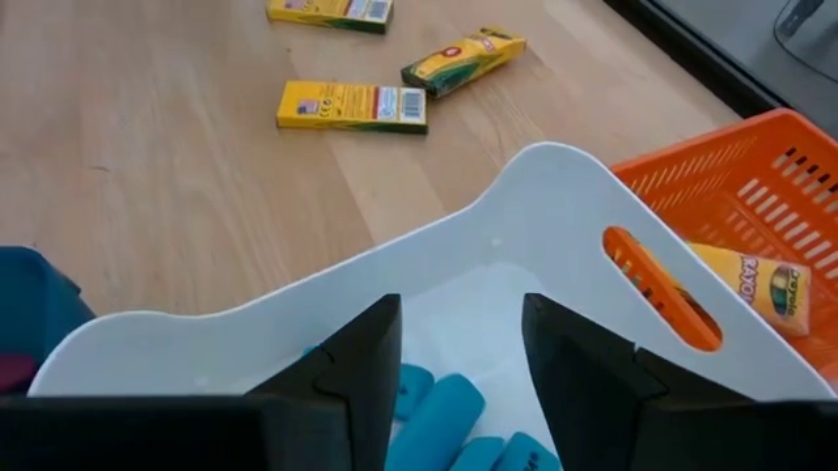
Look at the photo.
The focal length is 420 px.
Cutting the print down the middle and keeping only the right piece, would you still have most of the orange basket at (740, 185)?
yes
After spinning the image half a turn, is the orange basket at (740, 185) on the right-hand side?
no
